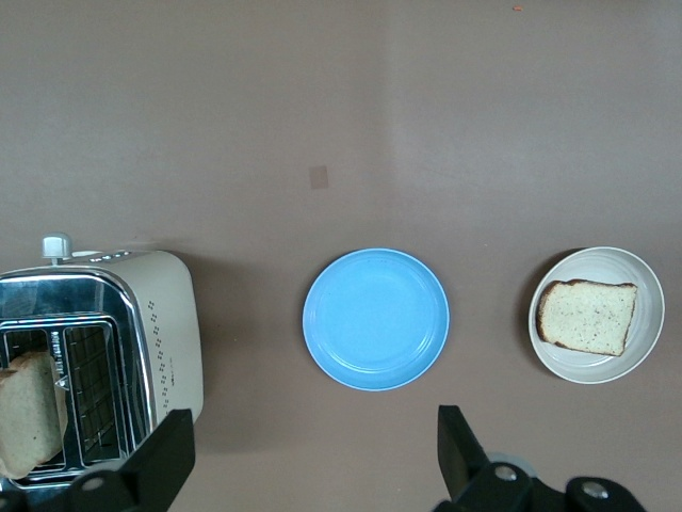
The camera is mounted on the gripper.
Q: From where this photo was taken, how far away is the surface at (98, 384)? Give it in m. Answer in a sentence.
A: It's roughly 0.405m from the lens.
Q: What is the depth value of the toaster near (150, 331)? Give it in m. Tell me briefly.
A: Approximately 0.403m.
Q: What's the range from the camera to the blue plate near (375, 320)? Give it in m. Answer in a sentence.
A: I'd estimate 0.572m.
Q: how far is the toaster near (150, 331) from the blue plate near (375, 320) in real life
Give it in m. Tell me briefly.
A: About 0.288m apart.
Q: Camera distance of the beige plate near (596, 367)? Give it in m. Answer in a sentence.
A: It's roughly 0.593m from the lens.
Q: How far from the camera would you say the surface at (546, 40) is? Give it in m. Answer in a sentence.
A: The depth is 0.545m.
